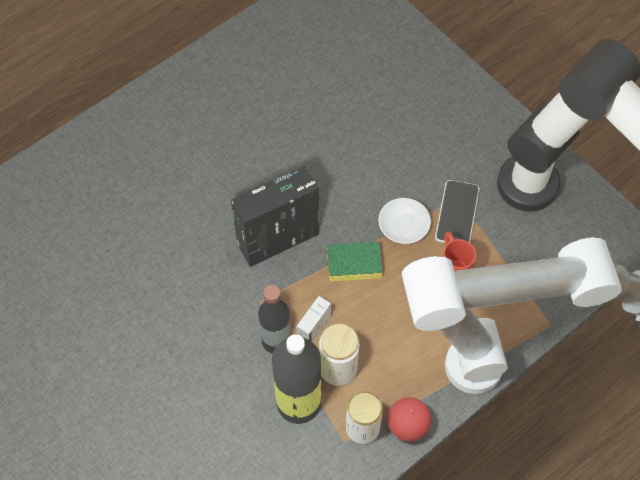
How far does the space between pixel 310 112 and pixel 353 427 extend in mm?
775

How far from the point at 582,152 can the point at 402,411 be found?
1422 millimetres

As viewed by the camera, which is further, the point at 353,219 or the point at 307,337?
the point at 353,219

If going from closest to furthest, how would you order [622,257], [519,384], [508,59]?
[622,257]
[519,384]
[508,59]

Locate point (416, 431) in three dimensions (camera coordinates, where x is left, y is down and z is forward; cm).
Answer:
(-18.2, 36.1, 204.0)

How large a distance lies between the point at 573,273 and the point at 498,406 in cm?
102.3

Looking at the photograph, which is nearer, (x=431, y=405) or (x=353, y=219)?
(x=431, y=405)

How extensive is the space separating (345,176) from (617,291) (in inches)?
27.58

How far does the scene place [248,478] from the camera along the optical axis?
2.064 metres

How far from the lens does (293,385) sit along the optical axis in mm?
1919

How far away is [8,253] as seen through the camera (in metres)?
2.286

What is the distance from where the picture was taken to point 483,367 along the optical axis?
6.670ft

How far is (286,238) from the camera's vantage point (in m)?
2.243

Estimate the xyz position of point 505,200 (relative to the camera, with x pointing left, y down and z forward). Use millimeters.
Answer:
(-401, -85, 2335)

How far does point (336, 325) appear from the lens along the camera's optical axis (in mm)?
2046

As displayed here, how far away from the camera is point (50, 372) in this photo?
7.097 feet

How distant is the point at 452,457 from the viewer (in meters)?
2.764
